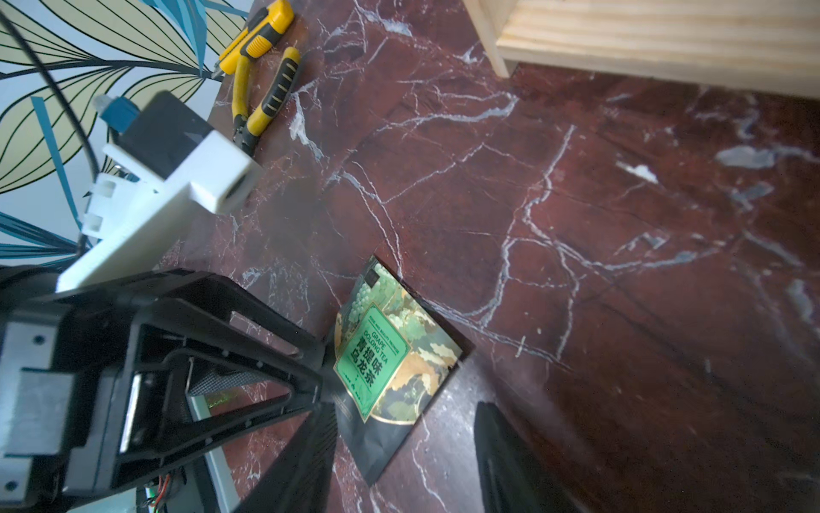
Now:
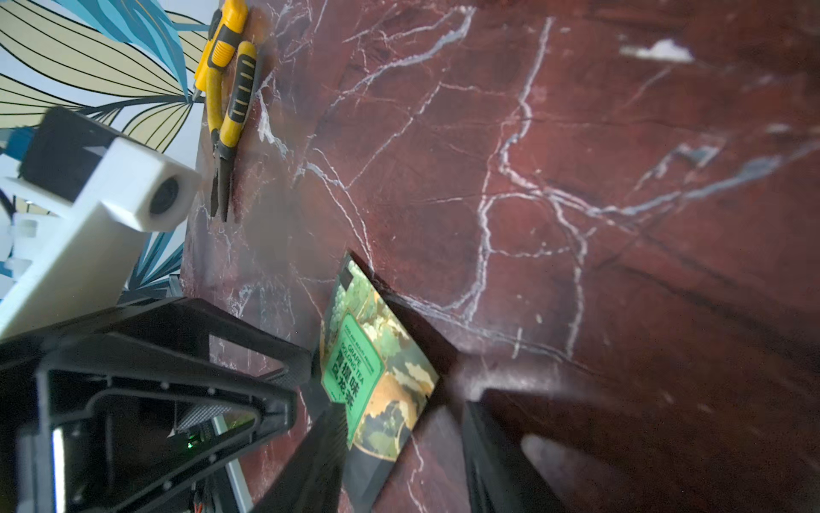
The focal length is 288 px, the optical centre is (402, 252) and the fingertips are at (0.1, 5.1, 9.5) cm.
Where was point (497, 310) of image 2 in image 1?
[508, 321]
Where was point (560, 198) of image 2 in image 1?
[565, 249]
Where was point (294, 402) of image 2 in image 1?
[321, 384]
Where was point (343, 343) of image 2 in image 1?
[366, 331]
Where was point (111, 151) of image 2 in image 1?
[206, 141]
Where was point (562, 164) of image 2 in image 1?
[569, 227]
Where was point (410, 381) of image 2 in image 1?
[434, 357]
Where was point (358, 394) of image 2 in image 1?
[381, 372]
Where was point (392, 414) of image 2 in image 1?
[414, 386]
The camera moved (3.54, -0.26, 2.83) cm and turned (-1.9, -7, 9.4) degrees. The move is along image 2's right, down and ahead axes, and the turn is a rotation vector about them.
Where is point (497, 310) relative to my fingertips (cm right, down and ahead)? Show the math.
Same point in image 1: (508, 321)
Lens distortion: small
Corrected for the turn = (508, 321) rotated by (1.9, 7, -9.4) degrees = (559, 293)
Shift in x = 559 - 497 = 62 px
Pixels from centre = 559 - 402 = 157 px
Depth = (focal length * move right - pixels from centre * move ahead) / shift = (288 * 3.54 - 157 * 2.83) / 62 = (1019.52 - 444.31) / 62 = 575.21 / 62 = 9.3 cm
Right of the camera: about 3.1 cm
Down from the camera: about 1.7 cm
Offset = (right, down, depth) - fingertips = (3.1, 1.7, 9.3) - (0.1, 5.1, 9.5) = (3.0, -3.4, -0.2) cm
Between the fingers? no
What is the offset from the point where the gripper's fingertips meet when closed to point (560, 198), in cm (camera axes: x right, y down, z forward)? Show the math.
Same point in image 1: (565, 249)
Lens distortion: small
Corrected for the turn = (565, 249) rotated by (1.9, 7, -9.4) degrees = (612, 207)
Shift in x = 612 - 560 = 52 px
Pixels from centre = 612 - 402 = 210 px
Depth = (focal length * move right - pixels from centre * move ahead) / shift = (288 * 3.54 - 210 * 2.83) / 52 = (1019.52 - 594.3) / 52 = 425.22 / 52 = 8.2 cm
Right of the camera = (x - centre x) * depth / focal length = (560 - 402) * 8.2 / 288 = 4.5 cm
Down from the camera = (y - centre y) * depth / focal length = (198 - 252) * 8.2 / 288 = -1.5 cm
Offset = (right, down, depth) - fingertips = (4.5, -1.5, 8.2) - (0.1, 5.1, 9.5) = (4.4, -6.6, -1.3) cm
Between the fingers? no
